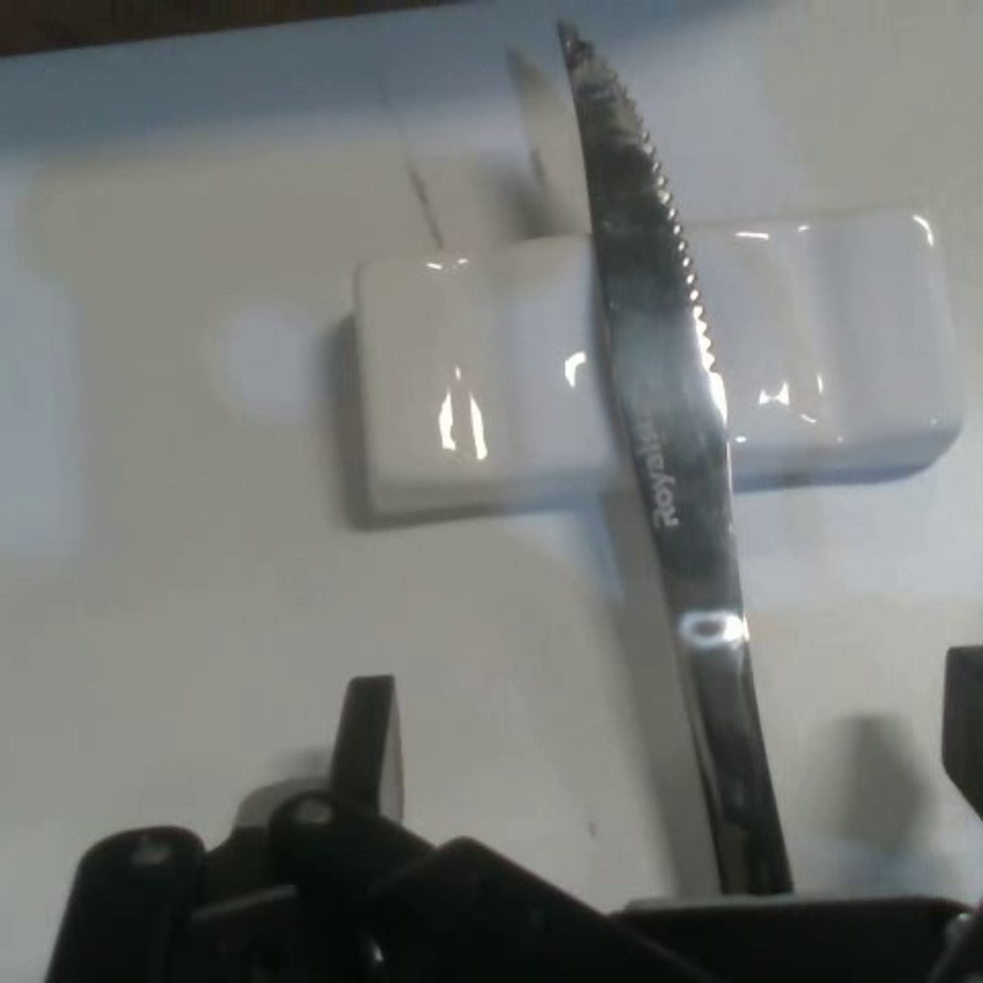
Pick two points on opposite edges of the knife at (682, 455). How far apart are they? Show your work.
Physical size ≈ 1.6 cm
Endpoints: (634, 467), (726, 446)
Size in pixels = √((726 - 634)² + (467 - 446)²) = 94 px
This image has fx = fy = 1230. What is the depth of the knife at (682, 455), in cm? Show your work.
Depth = focal length · physical size / size in pixels = 1230 · 1.6 / 94 = 20.9 cm
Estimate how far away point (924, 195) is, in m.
0.244
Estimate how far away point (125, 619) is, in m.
0.223
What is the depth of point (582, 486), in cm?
21.5
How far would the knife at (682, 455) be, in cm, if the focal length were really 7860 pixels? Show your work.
Depth = focal length · physical size / size in pixels = 7860 · 1.6 / 94 = 133.8 cm
